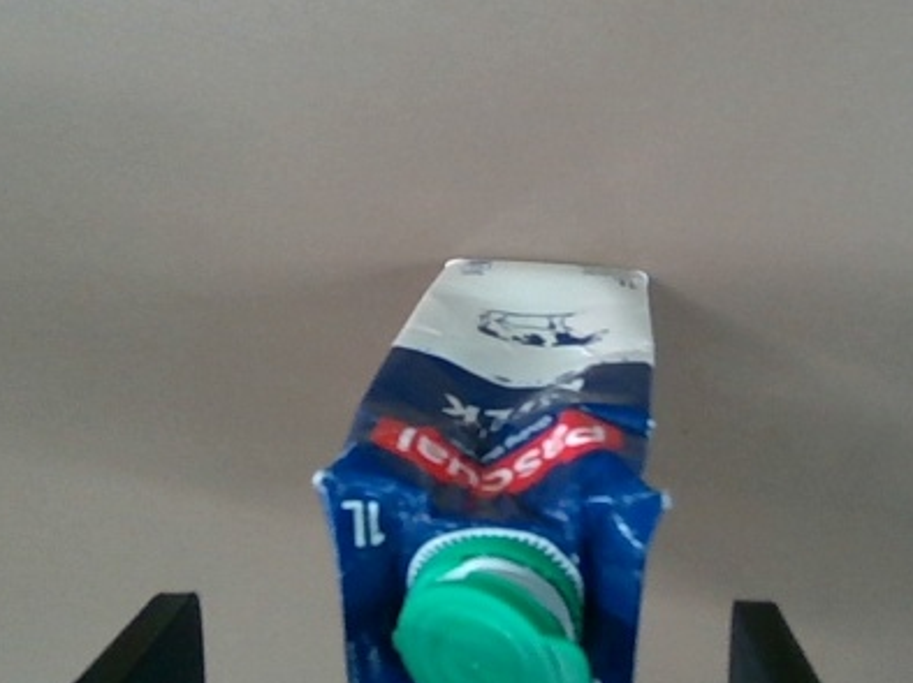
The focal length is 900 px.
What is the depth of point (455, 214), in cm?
33.0
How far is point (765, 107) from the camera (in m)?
0.311
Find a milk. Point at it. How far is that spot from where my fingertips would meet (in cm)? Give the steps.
Where the fingertips would meet: at (475, 621), depth: about 16.4 cm
Milk: at (494, 503), depth: about 16.3 cm
Ahead = object depth - fingertip depth = 16.3 - 16.4 = -0.1 cm
Right of the fingertips: about 0.4 cm
Down from the fingertips: about -2.2 cm
Total distance = sqrt(ahead^2 + right^2 + down^2) = sqrt((-0.1)^2 + 0.4^2 + (-2.2)^2) = 2.2 cm
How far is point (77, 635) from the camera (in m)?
0.390
